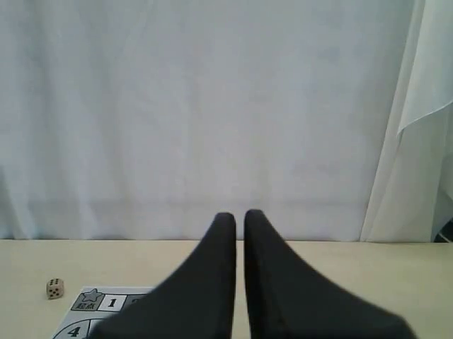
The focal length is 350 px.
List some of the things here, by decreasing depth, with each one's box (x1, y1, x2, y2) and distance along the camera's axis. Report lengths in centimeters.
white curtain: [0, 0, 453, 241]; 83.2 cm
wooden die: [46, 278, 64, 299]; 72.0 cm

